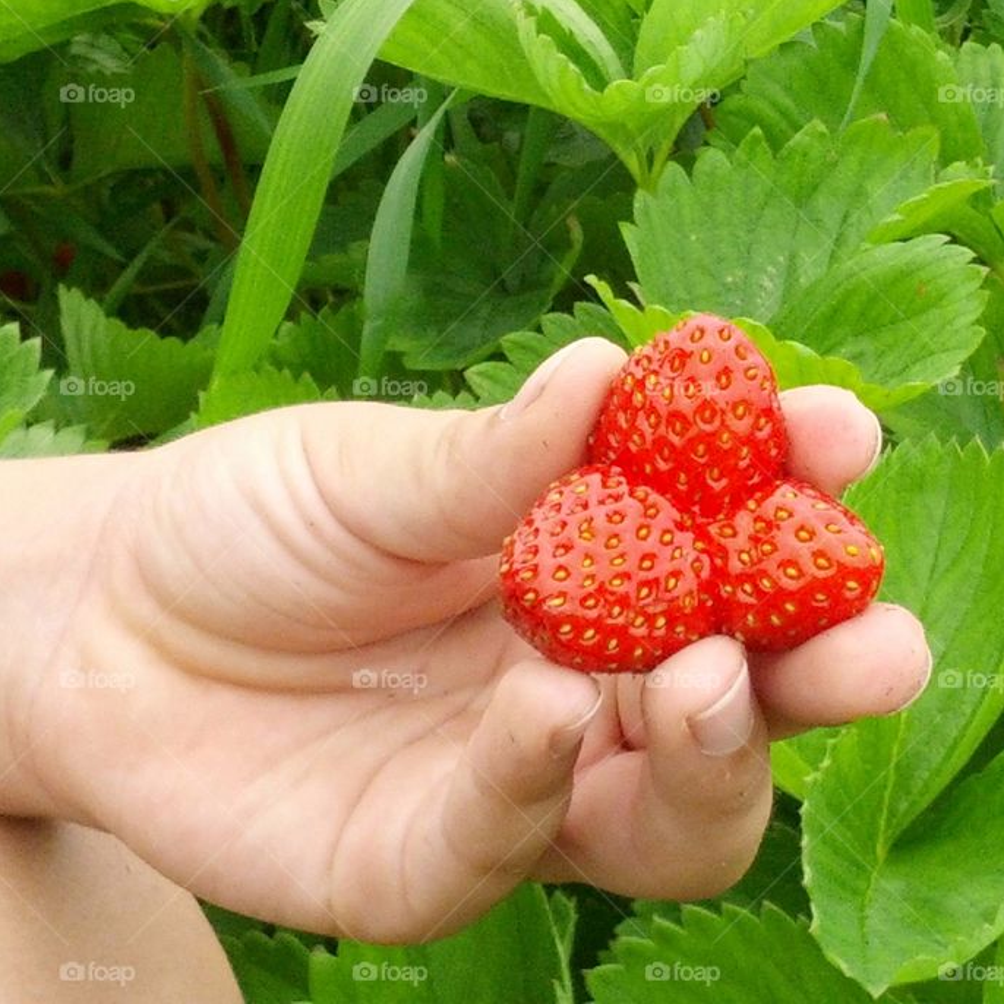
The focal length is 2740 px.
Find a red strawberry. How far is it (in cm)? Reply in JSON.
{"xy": [606, 575], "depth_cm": 38.1}
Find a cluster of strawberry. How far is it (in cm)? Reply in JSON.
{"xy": [684, 521], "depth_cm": 39.2}
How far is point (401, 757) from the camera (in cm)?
43.1
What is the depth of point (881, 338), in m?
0.475
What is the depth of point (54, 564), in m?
0.458
